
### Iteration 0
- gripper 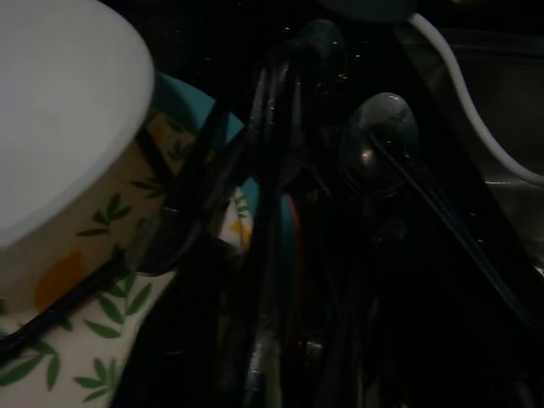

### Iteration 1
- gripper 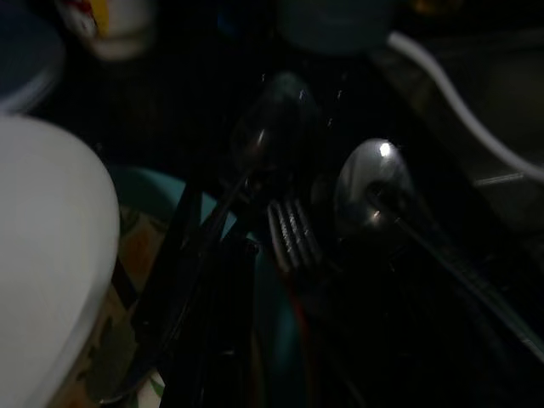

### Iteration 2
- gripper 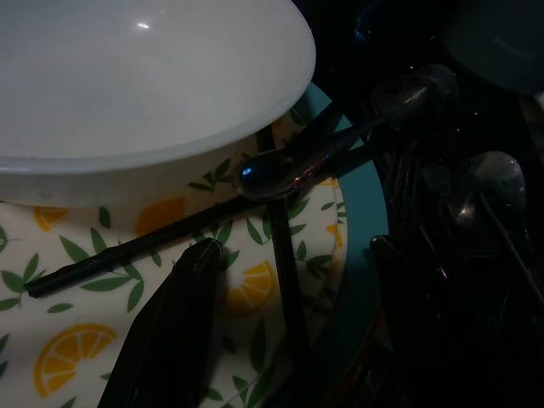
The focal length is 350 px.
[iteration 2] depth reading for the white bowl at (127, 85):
147 mm.
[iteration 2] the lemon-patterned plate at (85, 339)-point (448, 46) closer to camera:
The lemon-patterned plate at (85, 339).
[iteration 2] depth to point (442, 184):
169 mm.
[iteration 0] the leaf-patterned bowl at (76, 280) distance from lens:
123 mm.
